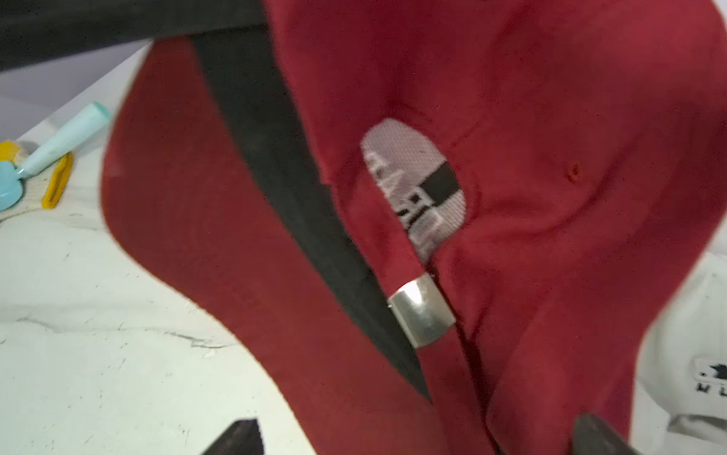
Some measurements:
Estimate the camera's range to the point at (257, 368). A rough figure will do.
About 37 centimeters from the camera.

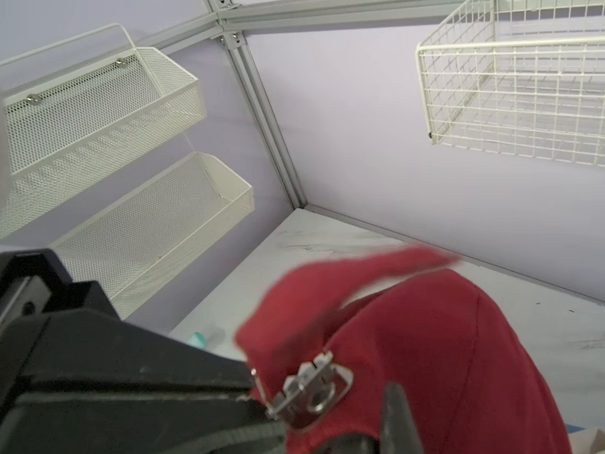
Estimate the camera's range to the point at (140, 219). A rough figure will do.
About 63 centimeters from the camera.

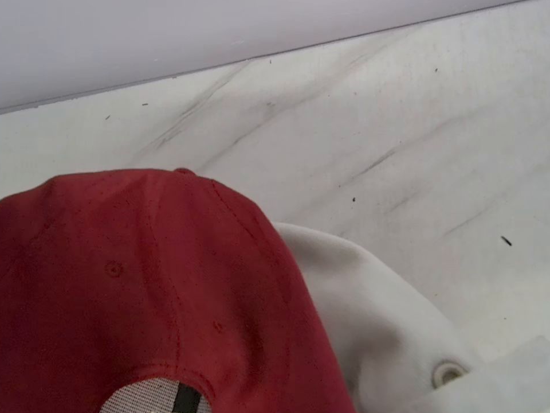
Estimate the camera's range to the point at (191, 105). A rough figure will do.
About 37 centimeters from the camera.

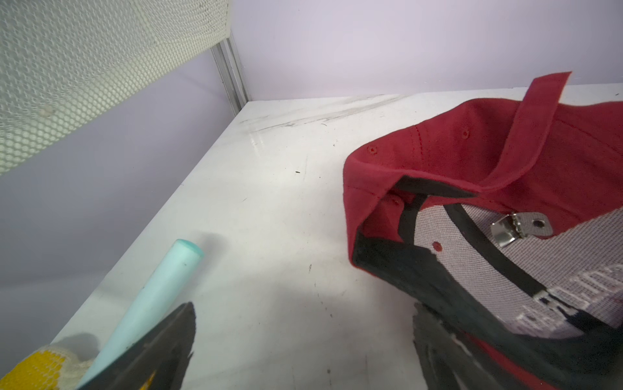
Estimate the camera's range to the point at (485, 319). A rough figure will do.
About 7 centimeters from the camera.

